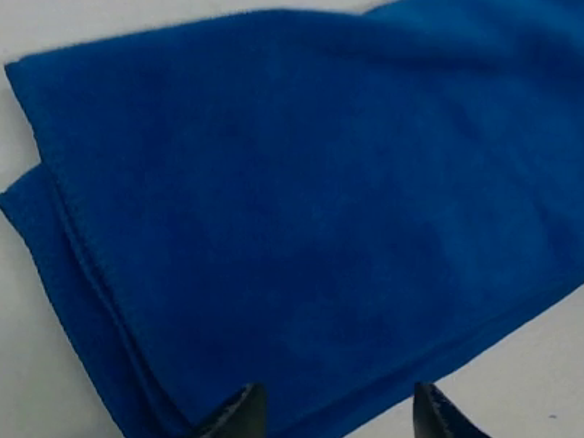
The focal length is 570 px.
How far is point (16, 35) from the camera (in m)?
0.19
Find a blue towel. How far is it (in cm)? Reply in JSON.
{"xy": [302, 202], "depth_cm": 22.7}
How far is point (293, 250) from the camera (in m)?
0.23
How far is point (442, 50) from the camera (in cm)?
24.9
